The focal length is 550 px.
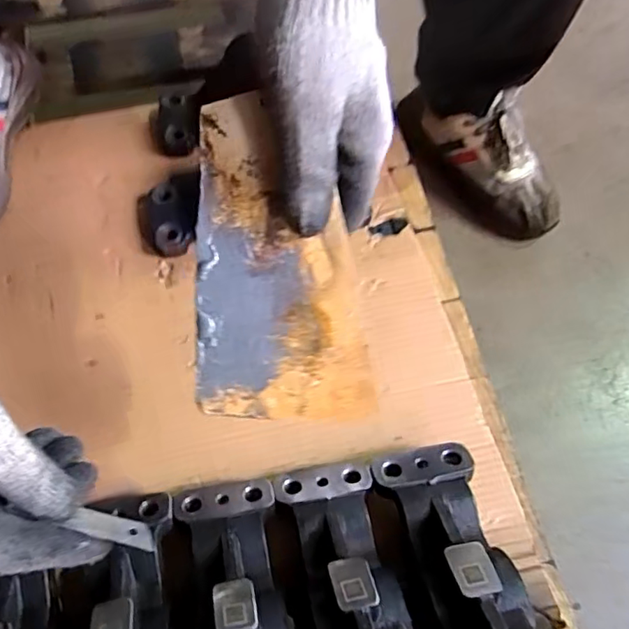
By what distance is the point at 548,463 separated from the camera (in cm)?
62.3

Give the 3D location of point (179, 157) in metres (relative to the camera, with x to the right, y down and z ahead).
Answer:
(-0.149, -0.169, 0.609)

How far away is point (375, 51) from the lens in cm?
29.9

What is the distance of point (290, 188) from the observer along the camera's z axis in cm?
29.7

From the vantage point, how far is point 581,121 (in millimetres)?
847

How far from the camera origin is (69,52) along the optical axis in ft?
2.208

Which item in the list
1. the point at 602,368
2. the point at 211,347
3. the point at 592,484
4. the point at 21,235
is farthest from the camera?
the point at 602,368

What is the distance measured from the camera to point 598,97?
0.874 m

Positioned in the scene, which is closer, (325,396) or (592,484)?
(325,396)

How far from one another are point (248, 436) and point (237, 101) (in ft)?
0.929

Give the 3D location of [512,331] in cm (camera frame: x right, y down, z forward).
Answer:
(23.4, 2.3, 69.1)

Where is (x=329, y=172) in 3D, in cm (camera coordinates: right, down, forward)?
(0.7, -7.2, 29.7)

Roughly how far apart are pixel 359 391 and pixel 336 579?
14.5cm

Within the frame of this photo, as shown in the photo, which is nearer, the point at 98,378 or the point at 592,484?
the point at 98,378

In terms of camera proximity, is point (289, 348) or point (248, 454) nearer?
point (289, 348)

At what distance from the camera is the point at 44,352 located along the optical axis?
19.50 inches

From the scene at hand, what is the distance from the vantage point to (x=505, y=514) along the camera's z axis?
0.472 meters

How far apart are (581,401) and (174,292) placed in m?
0.477

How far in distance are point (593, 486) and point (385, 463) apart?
302mm

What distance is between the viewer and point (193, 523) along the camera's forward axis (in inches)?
16.39

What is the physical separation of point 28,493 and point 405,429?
33.5 cm

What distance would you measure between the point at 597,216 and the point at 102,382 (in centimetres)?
66.6

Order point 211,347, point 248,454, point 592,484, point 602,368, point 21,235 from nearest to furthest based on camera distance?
point 211,347
point 248,454
point 21,235
point 592,484
point 602,368
